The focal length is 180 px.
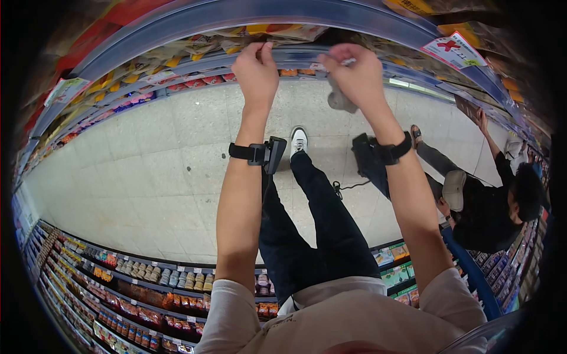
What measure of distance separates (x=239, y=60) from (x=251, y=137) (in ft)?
0.457

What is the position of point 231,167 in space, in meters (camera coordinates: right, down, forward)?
(-0.091, -0.014, 0.290)

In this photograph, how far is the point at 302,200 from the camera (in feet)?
4.439

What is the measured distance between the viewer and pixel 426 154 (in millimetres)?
1094

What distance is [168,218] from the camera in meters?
1.361

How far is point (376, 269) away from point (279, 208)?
0.477 m

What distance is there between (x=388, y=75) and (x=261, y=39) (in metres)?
0.623

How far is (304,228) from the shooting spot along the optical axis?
1.504 m

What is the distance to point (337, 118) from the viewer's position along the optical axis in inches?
42.83

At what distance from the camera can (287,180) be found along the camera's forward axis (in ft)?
4.277

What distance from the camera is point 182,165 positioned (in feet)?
3.779

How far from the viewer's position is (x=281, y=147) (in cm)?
33.8

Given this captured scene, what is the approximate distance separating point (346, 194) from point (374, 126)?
4.237 feet

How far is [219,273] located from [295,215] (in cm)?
122.2

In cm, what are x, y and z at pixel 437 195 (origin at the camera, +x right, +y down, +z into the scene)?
(91.9, 11.9, 81.6)

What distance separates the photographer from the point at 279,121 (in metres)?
1.119

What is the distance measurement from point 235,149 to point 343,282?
1.459 ft

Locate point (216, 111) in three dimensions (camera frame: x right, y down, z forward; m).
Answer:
(-0.428, -0.392, 0.999)
